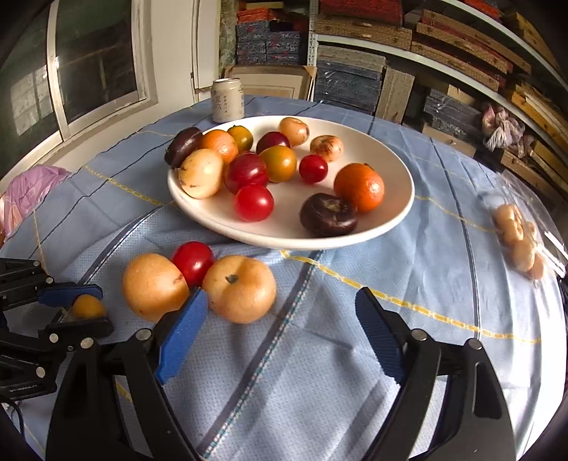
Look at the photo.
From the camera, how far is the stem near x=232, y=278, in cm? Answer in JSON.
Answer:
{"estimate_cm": 11.9}
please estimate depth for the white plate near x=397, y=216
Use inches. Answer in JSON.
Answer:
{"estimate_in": 5.8}
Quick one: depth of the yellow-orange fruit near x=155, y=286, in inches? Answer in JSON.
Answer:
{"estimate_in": 3.9}
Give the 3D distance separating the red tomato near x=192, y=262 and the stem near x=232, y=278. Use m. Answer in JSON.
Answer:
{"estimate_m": 0.031}
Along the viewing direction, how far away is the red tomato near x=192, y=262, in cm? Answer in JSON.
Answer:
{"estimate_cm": 12.9}
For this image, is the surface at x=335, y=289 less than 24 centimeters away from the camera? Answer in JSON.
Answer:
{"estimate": true}
